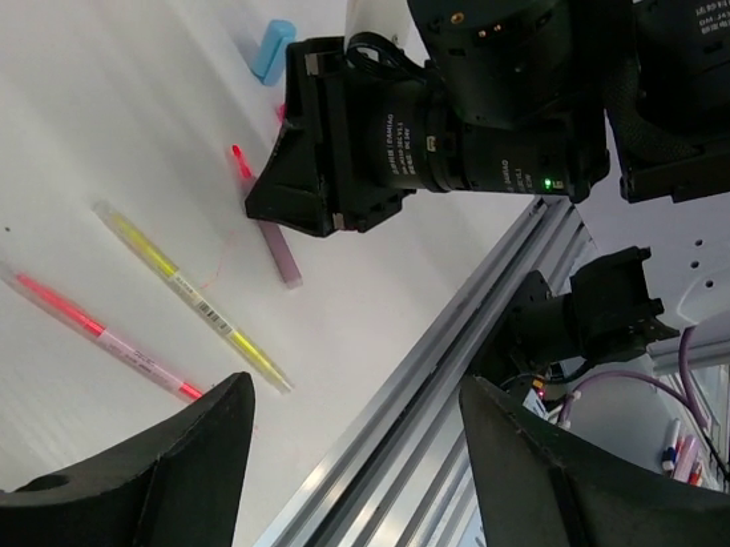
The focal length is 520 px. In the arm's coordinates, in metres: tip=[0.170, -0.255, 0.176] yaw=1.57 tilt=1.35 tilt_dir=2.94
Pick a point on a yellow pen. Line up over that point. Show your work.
Yellow pen: pixel (117, 222)
Going straight down, the gripper lands at: (147, 457)
Offset right in the image ~ -0.040 m
Offset up in the image ~ 0.122 m
Image right, in the arm's axes = (cos(yaw), sin(yaw)) = (cos(1.57), sin(1.57)) = (0.001, 1.000)
Image up, in the arm's axes = (-sin(yaw), cos(yaw)) = (-1.000, 0.001)
Move = offset right * image right + offset up * image up = -0.040 * (0.001, 1.000) + 0.122 * (-1.000, 0.001) = (-0.122, -0.040) m
Goal = tip + move = (0.170, -0.255) + (-0.122, -0.040) = (0.048, -0.295) m
Distance to move = sqrt((-0.122)**2 + (-0.040)**2) = 0.128 m
Lined up before the move (within 0.02 m)? 0.128 >= 0.02, so no
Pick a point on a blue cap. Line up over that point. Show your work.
Blue cap: pixel (267, 67)
Going straight down, the gripper lands at: (147, 457)
Offset right in the image ~ 0.030 m
Offset up in the image ~ 0.286 m
Image right, in the arm's axes = (cos(yaw), sin(yaw)) = (cos(1.57), sin(1.57)) = (0.001, 1.000)
Image up, in the arm's axes = (-sin(yaw), cos(yaw)) = (-1.000, 0.001)
Move = offset right * image right + offset up * image up = 0.030 * (0.001, 1.000) + 0.286 * (-1.000, 0.001) = (-0.286, 0.030) m
Goal = tip + move = (0.170, -0.255) + (-0.286, 0.030) = (-0.116, -0.225) m
Distance to move = sqrt((-0.286)**2 + 0.030**2) = 0.288 m
Lined up before the move (within 0.02 m)? 0.288 >= 0.02, so no
